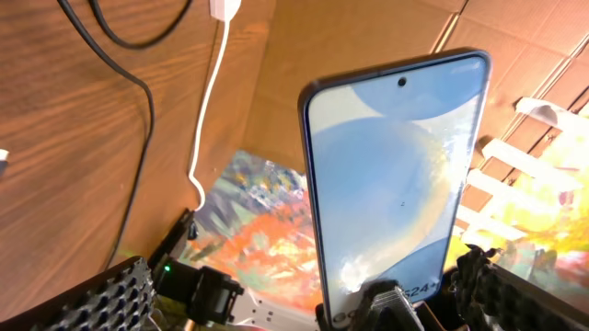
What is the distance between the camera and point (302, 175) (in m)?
1.078

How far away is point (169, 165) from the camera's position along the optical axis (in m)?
0.473

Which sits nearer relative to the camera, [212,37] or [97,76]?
[97,76]

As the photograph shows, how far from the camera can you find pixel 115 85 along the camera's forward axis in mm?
278

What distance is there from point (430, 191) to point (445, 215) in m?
0.024

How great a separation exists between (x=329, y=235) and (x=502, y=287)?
0.075m

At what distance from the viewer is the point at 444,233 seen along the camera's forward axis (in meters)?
0.165

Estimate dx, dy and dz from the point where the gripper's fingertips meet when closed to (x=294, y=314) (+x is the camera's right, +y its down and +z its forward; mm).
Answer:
(0, 234, 441)

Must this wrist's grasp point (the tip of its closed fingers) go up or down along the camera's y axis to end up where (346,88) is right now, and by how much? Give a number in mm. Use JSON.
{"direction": "up", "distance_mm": 61}

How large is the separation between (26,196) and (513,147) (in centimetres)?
108.7

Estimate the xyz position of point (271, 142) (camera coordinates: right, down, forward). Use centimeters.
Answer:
(-8.3, -7.9, 102.2)

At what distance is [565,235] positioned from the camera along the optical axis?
1.010 metres

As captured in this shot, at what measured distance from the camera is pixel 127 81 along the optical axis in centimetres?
29.4

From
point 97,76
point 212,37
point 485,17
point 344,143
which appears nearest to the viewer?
point 344,143

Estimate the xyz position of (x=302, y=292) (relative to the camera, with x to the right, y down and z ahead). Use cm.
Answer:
(3.3, 61.0, 143.5)

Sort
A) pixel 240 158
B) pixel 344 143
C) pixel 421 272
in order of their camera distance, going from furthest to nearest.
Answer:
pixel 240 158 > pixel 421 272 > pixel 344 143

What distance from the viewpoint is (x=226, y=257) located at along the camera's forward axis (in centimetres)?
141.2

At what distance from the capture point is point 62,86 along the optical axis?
0.723 feet

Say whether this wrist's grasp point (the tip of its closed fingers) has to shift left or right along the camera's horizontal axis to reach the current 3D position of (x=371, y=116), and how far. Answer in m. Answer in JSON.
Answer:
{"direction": "right", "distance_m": 0.029}

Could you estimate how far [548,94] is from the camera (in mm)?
794

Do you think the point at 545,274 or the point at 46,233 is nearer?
the point at 46,233

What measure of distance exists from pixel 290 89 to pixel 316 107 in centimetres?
83.4

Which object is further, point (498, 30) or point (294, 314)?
point (498, 30)

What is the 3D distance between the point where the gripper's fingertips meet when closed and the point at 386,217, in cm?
6.8

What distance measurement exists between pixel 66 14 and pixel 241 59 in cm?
48.3

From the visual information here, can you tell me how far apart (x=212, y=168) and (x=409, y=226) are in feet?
2.142

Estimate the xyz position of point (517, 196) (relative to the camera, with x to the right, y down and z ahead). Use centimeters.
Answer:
(72.5, 9.8, 96.6)
